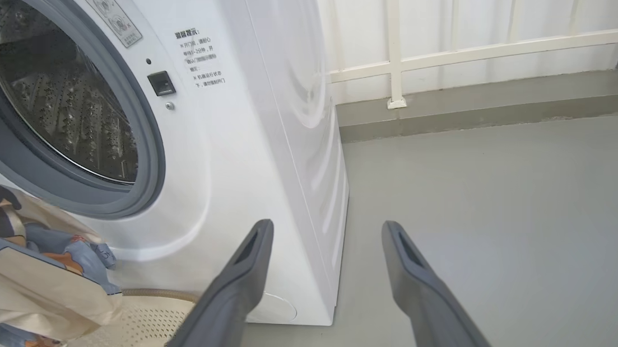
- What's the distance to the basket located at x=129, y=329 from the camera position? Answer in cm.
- Roughly 53.8 centimeters.
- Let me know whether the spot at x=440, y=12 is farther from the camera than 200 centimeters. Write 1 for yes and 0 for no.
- 0
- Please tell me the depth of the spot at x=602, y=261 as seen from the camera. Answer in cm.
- Maybe 45.6 centimeters.
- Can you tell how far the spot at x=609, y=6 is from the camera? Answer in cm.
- The spot at x=609, y=6 sits about 79.7 centimeters away.
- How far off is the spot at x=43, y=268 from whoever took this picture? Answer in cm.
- About 30.4 centimeters from the camera.
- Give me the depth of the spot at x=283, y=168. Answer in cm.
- It's 31.1 centimeters away.
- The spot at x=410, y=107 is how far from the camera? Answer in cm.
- Roughly 103.1 centimeters from the viewpoint.
